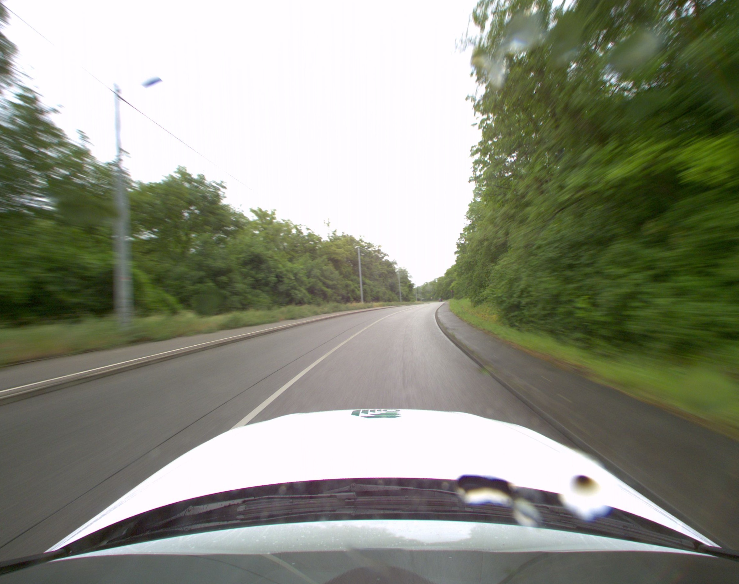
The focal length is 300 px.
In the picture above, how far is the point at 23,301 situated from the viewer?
1016 cm

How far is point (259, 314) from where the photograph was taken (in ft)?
60.0

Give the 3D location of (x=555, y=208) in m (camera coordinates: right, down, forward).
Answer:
(4.48, -2.00, 7.22)

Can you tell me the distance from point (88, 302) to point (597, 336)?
1784 centimetres

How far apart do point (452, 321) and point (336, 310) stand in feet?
55.8

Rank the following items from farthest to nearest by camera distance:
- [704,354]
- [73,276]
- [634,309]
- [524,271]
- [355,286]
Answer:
[355,286]
[73,276]
[524,271]
[634,309]
[704,354]

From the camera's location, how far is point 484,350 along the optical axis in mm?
7552

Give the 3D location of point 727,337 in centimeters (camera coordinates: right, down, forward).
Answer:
(613, 76, 507)

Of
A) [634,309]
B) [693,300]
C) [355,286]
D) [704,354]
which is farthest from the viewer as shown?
[355,286]

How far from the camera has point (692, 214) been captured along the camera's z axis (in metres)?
6.52

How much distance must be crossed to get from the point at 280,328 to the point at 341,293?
1092 inches

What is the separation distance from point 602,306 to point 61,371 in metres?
12.3

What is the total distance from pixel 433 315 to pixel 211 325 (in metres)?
15.8

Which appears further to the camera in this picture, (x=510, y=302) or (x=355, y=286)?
(x=355, y=286)

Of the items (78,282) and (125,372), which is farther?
(78,282)

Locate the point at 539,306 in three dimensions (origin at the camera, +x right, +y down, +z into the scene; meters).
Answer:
(4.93, 0.42, 8.62)

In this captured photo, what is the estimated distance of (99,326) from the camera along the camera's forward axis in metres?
9.70

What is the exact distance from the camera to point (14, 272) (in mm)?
10189

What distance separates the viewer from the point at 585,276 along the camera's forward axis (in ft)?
29.6

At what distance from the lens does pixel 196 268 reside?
1942 cm

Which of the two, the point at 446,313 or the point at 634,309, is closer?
the point at 634,309

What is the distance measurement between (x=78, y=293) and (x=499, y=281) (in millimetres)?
17308

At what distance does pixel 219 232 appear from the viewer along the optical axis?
1070 inches
